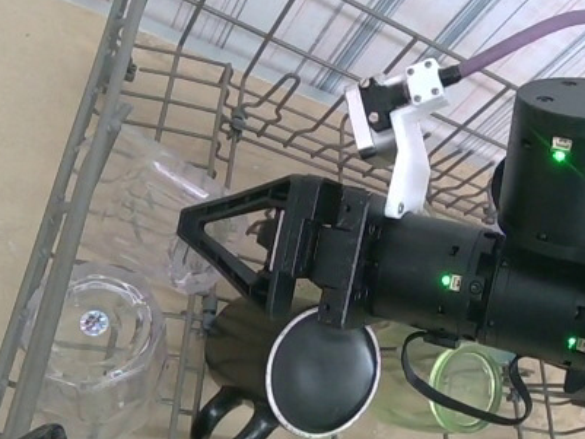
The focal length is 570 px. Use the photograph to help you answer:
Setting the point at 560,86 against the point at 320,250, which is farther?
the point at 320,250

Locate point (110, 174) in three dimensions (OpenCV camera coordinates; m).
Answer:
(-0.147, -0.036, 0.478)

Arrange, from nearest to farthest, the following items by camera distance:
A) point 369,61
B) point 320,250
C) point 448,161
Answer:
point 320,250 < point 369,61 < point 448,161

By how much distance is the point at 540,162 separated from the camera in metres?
0.215

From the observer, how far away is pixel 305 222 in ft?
0.832

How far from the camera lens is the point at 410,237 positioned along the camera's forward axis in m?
0.267

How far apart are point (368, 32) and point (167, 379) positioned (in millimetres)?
415

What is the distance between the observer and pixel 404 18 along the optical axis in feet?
1.970

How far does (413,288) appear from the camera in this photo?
0.857 feet

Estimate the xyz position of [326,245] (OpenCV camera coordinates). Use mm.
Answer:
(16, 12, 256)

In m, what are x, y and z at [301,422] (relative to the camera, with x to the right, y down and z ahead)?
(0.005, 0.118, 0.325)

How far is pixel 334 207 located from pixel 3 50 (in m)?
0.368

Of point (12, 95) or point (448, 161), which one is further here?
point (448, 161)

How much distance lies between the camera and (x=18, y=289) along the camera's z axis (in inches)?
15.81

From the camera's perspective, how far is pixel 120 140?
0.496 metres

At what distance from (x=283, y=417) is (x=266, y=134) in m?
0.328

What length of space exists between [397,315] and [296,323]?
0.243 ft

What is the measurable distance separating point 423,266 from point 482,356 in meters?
0.187

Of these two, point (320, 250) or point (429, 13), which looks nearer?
point (320, 250)

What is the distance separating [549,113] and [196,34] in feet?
1.550

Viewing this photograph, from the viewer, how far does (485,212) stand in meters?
0.685

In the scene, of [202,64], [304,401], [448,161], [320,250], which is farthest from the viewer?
[448,161]

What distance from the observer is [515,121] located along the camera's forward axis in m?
0.224
